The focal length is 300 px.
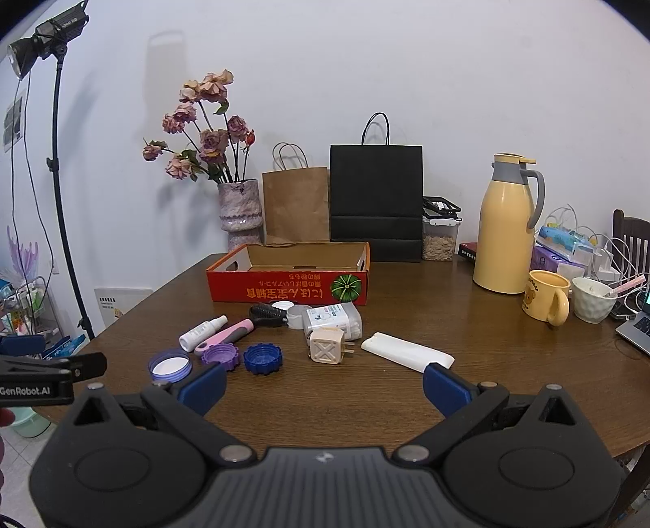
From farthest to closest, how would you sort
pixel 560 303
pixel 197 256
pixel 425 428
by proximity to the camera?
pixel 197 256 > pixel 560 303 > pixel 425 428

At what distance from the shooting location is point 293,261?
79.3cm

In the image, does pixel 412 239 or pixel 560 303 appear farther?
pixel 412 239

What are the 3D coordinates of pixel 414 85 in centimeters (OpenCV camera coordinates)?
(26.6, -62.5, 72.1)

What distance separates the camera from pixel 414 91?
28.70 inches

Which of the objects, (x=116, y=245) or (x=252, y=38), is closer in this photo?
(x=252, y=38)

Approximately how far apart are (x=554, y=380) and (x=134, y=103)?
1.458 m

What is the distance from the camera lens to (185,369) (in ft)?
1.255

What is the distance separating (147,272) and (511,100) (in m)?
1.502

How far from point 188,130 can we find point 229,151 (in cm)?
19.1

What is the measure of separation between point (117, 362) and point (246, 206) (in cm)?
57.4

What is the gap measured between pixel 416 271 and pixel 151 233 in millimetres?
975

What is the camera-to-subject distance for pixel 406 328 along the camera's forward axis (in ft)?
1.605

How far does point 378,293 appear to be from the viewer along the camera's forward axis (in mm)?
630

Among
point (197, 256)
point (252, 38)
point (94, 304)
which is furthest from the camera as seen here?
point (94, 304)

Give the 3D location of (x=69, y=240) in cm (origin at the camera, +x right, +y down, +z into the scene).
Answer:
(-130.1, -26.8, 109.9)

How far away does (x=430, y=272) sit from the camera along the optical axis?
2.395 ft

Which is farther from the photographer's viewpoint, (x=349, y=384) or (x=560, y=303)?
(x=560, y=303)

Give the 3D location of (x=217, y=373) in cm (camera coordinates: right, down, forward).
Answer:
(-4.6, 3.4, 11.8)

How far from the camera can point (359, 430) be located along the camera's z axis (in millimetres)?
297

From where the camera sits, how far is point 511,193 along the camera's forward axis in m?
0.528

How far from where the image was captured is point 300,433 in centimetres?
29.5

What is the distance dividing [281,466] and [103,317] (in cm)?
164.0
